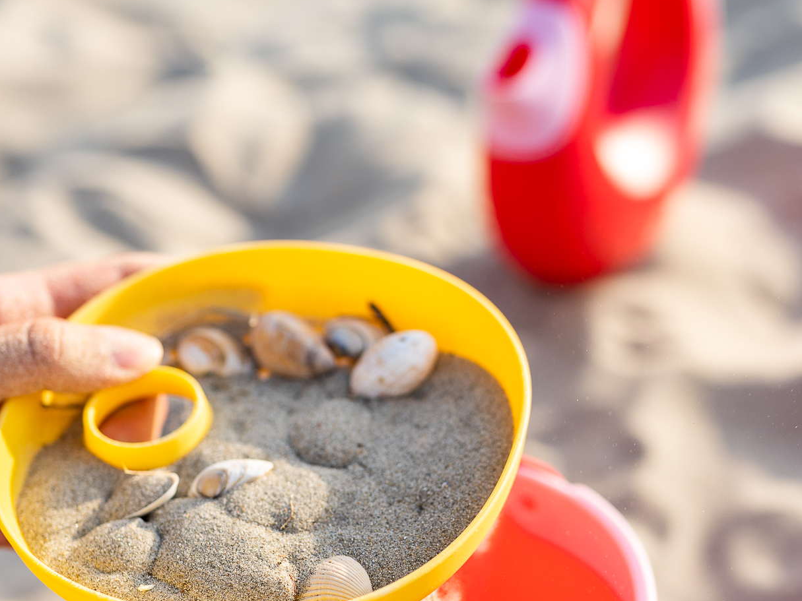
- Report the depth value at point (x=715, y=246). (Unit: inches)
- Roughly 30.5 in from the viewpoint.
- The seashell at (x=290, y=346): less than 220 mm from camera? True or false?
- false
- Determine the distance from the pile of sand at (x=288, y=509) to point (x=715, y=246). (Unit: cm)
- Best guess: 45.6 cm.
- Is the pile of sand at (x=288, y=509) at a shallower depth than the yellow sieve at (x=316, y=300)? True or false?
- true
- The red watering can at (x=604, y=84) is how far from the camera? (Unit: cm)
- The camera is 73.0 cm from the red watering can at (x=604, y=84).
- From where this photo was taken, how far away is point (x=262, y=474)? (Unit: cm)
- The camera is 41.5 cm from point (x=262, y=474).
